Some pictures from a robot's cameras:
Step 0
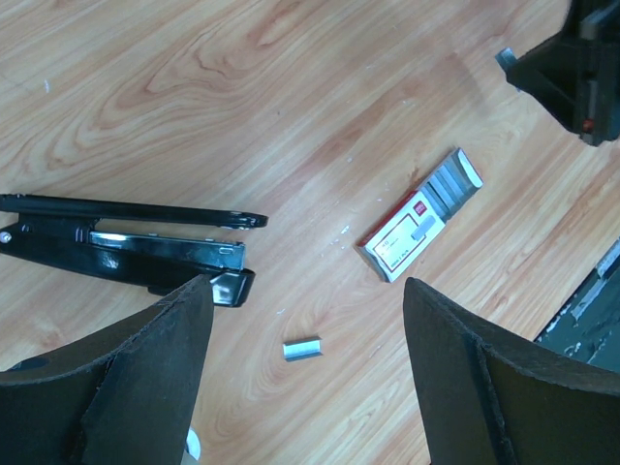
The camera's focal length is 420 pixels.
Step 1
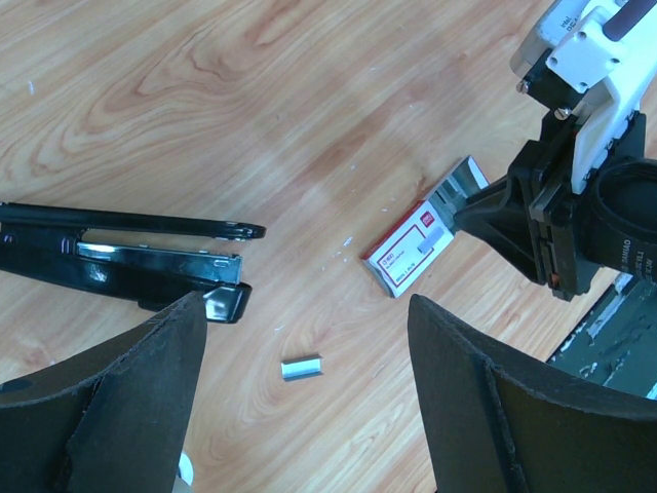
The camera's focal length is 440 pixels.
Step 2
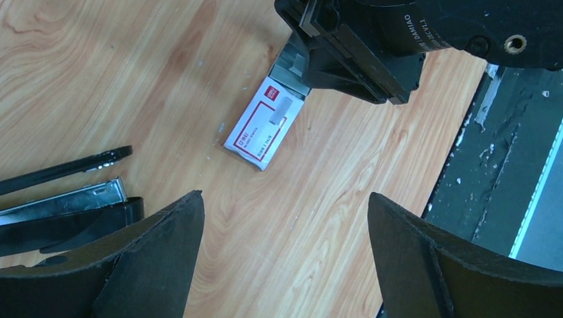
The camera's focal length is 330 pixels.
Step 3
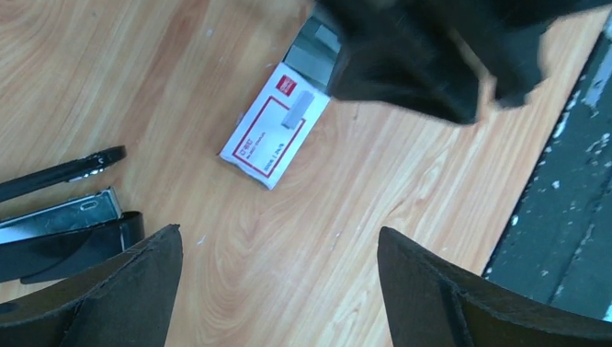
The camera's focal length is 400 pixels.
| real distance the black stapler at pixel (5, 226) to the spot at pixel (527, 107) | 346 millimetres |
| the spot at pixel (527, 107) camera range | 304 millimetres |
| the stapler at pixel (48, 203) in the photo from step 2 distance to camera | 221 millimetres |
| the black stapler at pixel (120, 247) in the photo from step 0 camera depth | 251 millimetres |
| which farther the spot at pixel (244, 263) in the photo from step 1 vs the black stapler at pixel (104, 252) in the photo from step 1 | the spot at pixel (244, 263) in the photo from step 1 |
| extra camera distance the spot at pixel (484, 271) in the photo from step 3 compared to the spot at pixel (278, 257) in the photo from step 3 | 44 millimetres |
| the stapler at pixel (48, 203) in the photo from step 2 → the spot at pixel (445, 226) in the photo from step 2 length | 342 millimetres |
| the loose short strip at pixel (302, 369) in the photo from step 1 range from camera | 315 millimetres |
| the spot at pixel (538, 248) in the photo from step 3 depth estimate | 311 millimetres |
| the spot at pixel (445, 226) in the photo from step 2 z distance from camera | 332 millimetres |
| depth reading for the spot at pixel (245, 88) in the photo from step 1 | 293 millimetres |
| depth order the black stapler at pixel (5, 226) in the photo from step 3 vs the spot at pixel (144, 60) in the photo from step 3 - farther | the spot at pixel (144, 60) in the photo from step 3 |
